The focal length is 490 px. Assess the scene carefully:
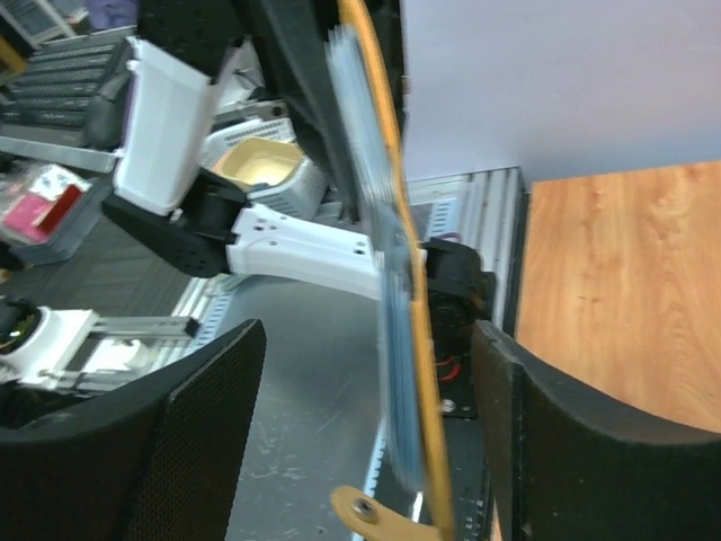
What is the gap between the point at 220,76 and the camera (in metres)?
0.333

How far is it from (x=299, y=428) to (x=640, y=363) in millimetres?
401

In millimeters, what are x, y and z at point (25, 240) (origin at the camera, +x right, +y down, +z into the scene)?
(-2103, -189, 3142)

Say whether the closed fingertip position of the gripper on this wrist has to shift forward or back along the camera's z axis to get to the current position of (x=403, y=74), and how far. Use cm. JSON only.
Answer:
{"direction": "forward", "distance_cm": 8.2}

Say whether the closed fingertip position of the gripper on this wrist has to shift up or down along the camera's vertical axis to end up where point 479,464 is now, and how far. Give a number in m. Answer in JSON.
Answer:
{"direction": "down", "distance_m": 0.180}

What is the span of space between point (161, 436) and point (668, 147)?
2.426 feet

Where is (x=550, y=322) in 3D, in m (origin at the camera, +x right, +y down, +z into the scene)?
(0.223, 0.061, 0.557)

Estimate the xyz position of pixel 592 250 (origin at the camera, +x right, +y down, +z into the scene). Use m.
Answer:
(0.291, -0.025, 0.591)

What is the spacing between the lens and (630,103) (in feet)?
1.985

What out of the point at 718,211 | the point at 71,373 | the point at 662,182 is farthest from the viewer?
the point at 71,373

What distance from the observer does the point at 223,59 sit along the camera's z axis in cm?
31.4

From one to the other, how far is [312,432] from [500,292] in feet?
0.966

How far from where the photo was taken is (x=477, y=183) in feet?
2.489

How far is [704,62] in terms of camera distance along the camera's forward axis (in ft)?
1.773

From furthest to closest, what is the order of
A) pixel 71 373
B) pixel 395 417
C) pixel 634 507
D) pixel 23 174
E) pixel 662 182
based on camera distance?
1. pixel 23 174
2. pixel 71 373
3. pixel 662 182
4. pixel 395 417
5. pixel 634 507

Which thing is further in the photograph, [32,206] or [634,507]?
[32,206]

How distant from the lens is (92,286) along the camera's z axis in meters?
2.828

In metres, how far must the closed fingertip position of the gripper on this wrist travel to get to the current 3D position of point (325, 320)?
0.568

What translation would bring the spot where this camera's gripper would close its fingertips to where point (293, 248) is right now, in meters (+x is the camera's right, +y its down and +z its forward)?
(-0.068, -0.040, 0.335)

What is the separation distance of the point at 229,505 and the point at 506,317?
1.727ft

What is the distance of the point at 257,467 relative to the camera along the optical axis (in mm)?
603

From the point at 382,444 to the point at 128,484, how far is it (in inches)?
19.98

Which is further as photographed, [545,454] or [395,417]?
[395,417]

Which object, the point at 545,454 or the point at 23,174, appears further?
the point at 23,174

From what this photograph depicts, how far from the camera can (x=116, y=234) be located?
10.310ft

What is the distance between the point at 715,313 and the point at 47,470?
1.923 feet

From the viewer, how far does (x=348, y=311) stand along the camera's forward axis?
70.3cm
